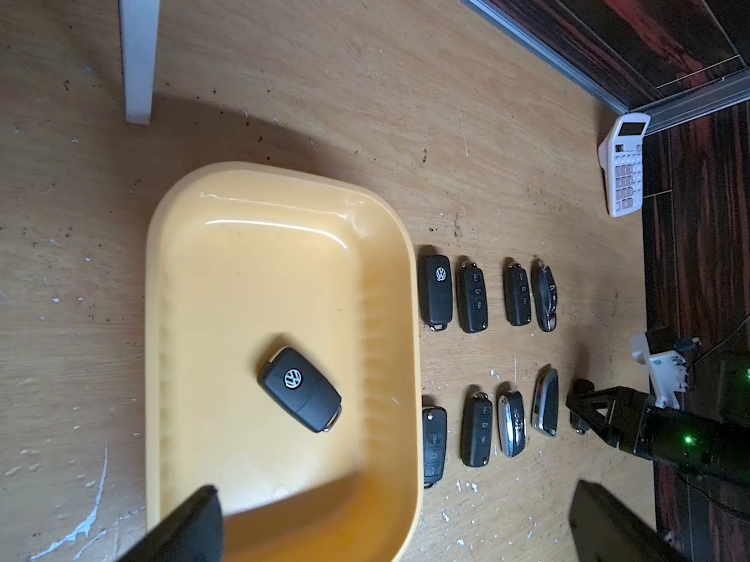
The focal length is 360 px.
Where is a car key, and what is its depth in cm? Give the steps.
Location: (291, 380)
Endpoints: (270, 360), (335, 421)
Apparent size = √((335 - 270)² + (421 - 360)²) = 89 px
True size ≈ 6.7 cm
Depth = focal length · true size / apparent size = 360 · 6.7 / 89 = 27.1 cm
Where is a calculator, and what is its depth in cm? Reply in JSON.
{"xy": [623, 144], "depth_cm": 59.8}
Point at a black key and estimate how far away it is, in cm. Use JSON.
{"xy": [515, 276], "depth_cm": 43.2}
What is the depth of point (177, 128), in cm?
24.2
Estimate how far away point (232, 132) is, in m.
0.26
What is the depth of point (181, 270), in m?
0.23
